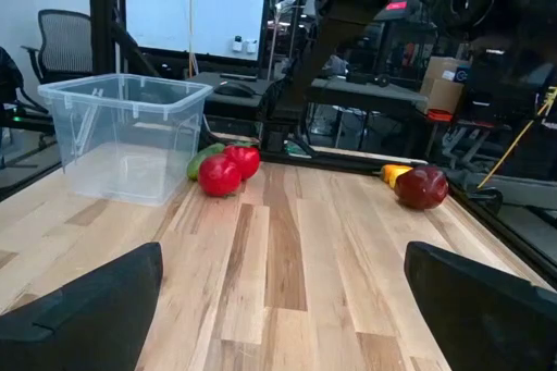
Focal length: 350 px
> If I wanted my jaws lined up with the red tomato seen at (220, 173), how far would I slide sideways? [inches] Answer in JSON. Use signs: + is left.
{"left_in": 2.6}
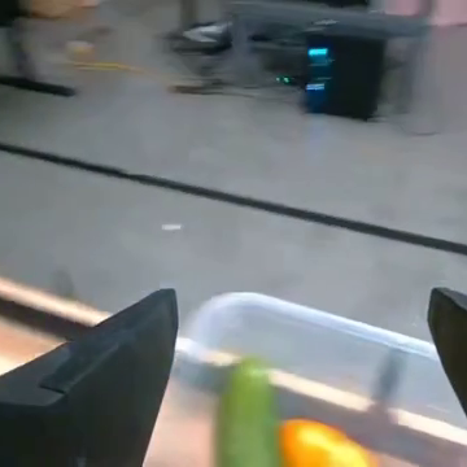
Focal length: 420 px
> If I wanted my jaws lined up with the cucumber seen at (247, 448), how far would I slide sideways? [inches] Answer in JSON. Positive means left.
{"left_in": 1.0}
